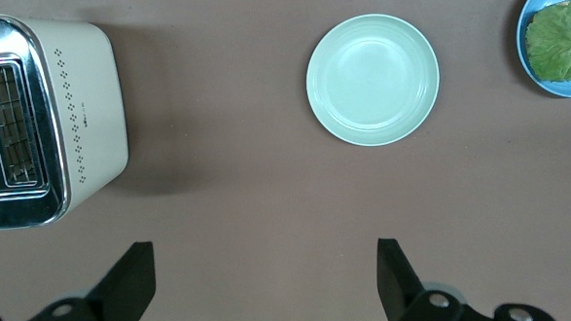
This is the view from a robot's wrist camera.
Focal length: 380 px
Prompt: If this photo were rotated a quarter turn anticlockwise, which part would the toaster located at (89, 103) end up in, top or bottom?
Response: bottom

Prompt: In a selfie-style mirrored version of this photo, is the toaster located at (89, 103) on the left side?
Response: no

